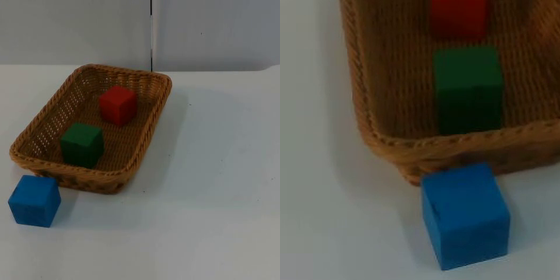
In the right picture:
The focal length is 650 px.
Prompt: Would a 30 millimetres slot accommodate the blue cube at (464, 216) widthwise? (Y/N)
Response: N

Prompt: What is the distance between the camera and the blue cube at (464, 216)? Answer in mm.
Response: 427

